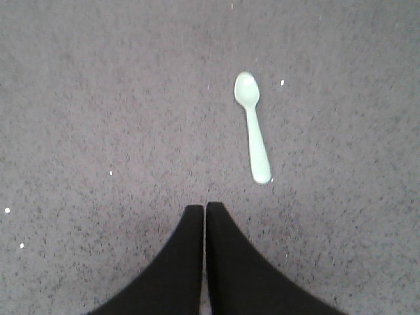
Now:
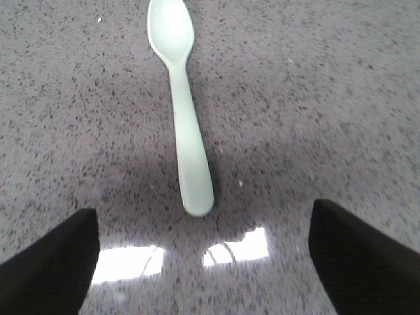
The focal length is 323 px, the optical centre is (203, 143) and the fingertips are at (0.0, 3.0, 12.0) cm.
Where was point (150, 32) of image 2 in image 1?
[236, 91]
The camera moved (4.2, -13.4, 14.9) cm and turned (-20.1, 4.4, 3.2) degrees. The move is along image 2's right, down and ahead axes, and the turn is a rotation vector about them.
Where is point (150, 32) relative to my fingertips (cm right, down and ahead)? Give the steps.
Match in image 1: (236, 91)
Lens distortion: small
Without the rotation = (236, 91) rotated by (20.1, -4.4, -3.2) degrees = (207, -39)
Parallax in y = -39 − 32 = -71 px
Pixels from centre = -39 − 143 = -182 px
Depth = (focal length × move down − pixels from centre × move ahead) ÷ parallax = (323 × (-13.4) − (-182) × 14.9) ÷ (-71) = (-4328.2 − (-2711.8)) ÷ (-71) = -1616.4 ÷ (-71) = 22.8 cm
Right of the camera = (x − centre x) × depth ÷ focal length = (150 − 203) × 22.8 ÷ 323 = -3.7 cm
Down from the camera = (y − centre y) × depth ÷ focal length = (32 − 143) × 22.8 ÷ 323 = -7.8 cm
From the fingertips = (right, down, depth) − fingertips = (-3.7, -7.8, 22.8) − (0.0, 3.0, 12.0) = (-3.7, -10.8, 10.8) cm
Would the fingertips close on that exact spot? no
